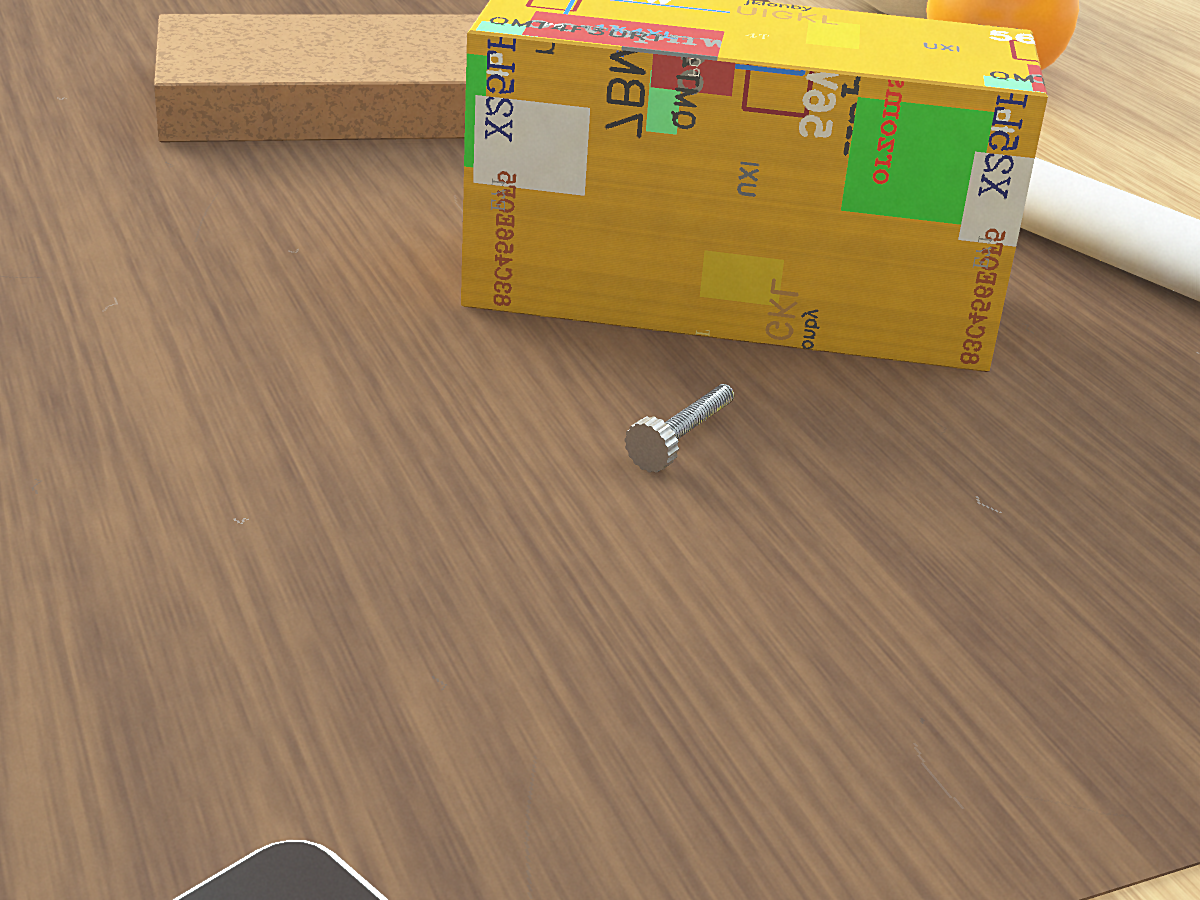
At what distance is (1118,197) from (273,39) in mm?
326

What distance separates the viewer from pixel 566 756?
0.353 m

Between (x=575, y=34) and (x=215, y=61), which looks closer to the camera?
(x=575, y=34)

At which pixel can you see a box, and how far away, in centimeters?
(310,77), 62.5 centimeters

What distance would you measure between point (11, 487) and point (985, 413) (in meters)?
0.270

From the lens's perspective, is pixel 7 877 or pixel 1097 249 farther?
pixel 1097 249

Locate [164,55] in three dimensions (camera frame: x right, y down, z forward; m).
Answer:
(-0.165, -0.149, 0.635)

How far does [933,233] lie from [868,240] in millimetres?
19

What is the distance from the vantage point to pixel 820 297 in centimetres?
50.5

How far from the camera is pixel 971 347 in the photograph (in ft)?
1.660

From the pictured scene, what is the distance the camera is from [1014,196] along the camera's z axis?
1.574 ft

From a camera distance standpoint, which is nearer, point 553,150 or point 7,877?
point 7,877

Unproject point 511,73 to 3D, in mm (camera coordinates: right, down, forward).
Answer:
(-25, -108, 483)

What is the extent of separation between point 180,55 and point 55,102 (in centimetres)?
5.5

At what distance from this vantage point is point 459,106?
2.088 ft

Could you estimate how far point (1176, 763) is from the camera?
36.4cm

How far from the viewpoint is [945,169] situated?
47.9 centimetres

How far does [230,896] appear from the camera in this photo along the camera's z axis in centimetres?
30.4
